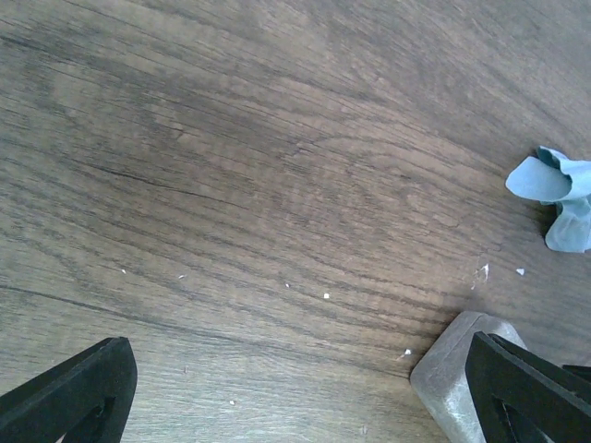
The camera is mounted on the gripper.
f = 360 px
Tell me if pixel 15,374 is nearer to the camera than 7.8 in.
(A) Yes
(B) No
A
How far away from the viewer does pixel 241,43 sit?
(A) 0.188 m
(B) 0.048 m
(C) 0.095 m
A
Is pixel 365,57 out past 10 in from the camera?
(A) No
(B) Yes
A
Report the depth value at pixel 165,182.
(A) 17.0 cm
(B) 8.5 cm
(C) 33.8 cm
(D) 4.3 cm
A
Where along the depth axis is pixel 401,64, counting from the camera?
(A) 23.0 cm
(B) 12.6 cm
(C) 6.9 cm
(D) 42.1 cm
A
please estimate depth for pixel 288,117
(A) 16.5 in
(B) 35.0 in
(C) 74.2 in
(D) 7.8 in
D
